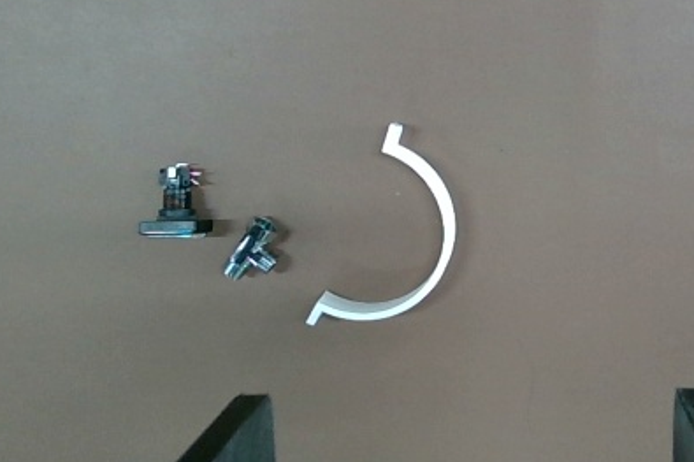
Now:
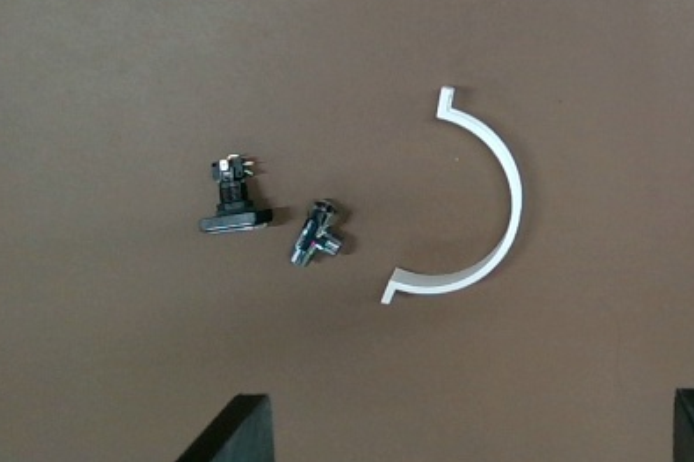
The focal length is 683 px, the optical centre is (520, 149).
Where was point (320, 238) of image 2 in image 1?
[256, 253]
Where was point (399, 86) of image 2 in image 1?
[351, 118]
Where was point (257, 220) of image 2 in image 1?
[196, 229]
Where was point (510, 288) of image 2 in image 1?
[433, 324]
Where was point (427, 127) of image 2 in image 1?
[373, 159]
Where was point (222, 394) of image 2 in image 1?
[137, 397]
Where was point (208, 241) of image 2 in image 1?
[145, 244]
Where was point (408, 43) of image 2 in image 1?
[364, 78]
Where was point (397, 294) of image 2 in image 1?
[323, 316]
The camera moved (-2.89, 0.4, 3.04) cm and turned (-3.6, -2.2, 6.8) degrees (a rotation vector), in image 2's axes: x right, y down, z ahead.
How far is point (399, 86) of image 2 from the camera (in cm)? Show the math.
Same point in image 1: (351, 118)
Lens distortion: small
Corrected for the turn = (351, 118) rotated by (3.6, 2.2, -6.8) degrees = (373, 94)
Shift in x = 373 − 399 = -26 px
Pixels from centre = 373 − 520 = -147 px
Depth = (focal length × move right − pixels from centre × move ahead) / shift = (683 × (-2.89) − (-147) × 3.04) / (-26) = (-1973.87 − (-446.88)) / (-26) = -1526.99 / (-26) = 58.7 cm
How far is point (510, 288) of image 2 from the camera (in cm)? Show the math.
Same point in image 1: (433, 324)
Lens distortion: small
Corrected for the turn = (433, 324) rotated by (3.6, 2.2, -6.8) degrees = (479, 286)
Shift in x = 479 − 510 = -31 px
Pixels from centre = 479 − 520 = -41 px
Depth = (focal length × move right − pixels from centre × move ahead) / shift = (683 × (-2.89) − (-41) × 3.04) / (-31) = (-1973.87 − (-124.64)) / (-31) = -1849.23 / (-31) = 59.7 cm
